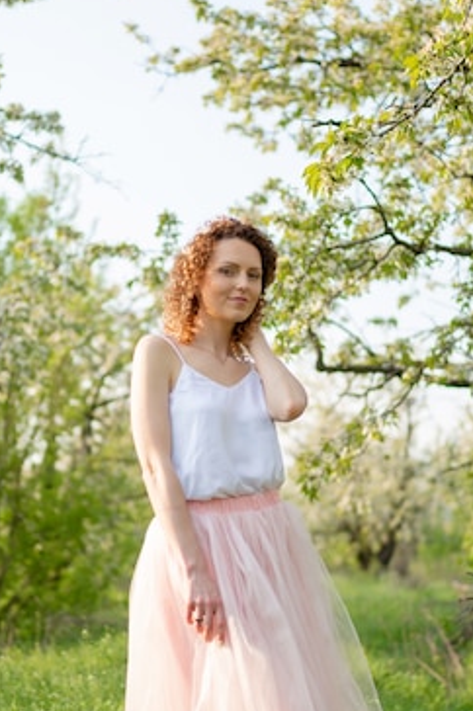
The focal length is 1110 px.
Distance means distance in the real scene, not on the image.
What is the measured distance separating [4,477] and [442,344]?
4.12 meters

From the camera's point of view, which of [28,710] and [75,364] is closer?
[28,710]

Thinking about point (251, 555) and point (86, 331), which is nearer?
point (251, 555)

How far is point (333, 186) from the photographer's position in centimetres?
371

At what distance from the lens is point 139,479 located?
12293 millimetres

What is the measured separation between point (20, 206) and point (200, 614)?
861 centimetres

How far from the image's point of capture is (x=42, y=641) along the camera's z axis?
28.1 ft

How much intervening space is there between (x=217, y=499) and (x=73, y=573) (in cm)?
688

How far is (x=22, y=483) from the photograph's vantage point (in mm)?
9465

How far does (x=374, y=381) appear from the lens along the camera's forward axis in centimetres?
781

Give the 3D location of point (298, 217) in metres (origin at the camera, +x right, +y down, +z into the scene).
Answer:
(0.34, -0.76, 6.31)

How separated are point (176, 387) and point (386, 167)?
314 centimetres

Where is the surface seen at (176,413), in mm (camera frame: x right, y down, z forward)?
(-156, 152, 2921)

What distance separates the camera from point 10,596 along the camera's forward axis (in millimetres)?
9345

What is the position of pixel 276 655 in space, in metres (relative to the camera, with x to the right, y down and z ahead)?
(0.10, 0.75, 2.75)

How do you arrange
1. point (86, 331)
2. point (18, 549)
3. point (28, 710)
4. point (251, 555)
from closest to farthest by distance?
1. point (251, 555)
2. point (28, 710)
3. point (18, 549)
4. point (86, 331)

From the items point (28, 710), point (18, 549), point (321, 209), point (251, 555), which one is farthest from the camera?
point (18, 549)

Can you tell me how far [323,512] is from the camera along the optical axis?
68.9ft

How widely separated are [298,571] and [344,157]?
1351 millimetres

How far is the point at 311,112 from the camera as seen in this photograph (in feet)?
25.3

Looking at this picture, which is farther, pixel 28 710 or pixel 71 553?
pixel 71 553

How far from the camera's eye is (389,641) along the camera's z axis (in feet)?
28.9

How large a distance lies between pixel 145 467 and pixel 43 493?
6.63m
